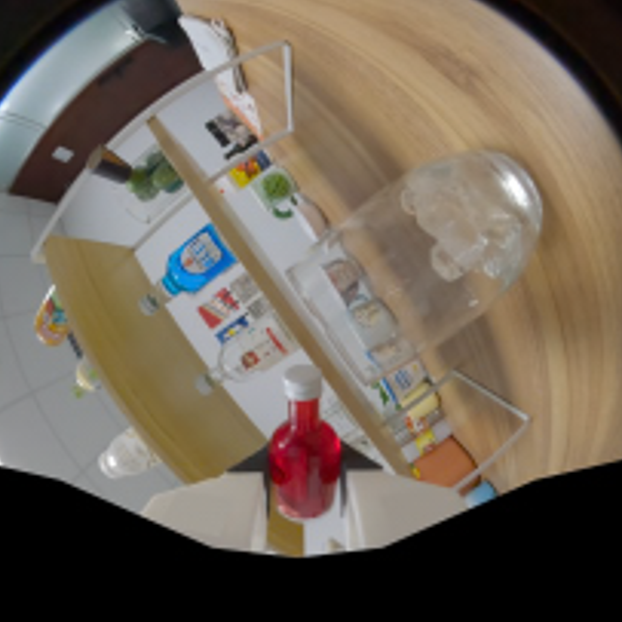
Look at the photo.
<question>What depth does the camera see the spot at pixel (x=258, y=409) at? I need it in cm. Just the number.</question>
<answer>210.8</answer>
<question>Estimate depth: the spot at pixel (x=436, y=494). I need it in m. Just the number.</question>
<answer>0.065</answer>
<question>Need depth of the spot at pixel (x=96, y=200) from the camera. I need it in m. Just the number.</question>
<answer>1.854</answer>
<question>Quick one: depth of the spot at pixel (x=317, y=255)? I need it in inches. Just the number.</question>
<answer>3.8</answer>
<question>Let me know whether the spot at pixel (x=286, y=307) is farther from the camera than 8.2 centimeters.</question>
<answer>Yes.</answer>
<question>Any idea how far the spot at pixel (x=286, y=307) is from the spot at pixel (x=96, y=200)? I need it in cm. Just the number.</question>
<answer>293.7</answer>
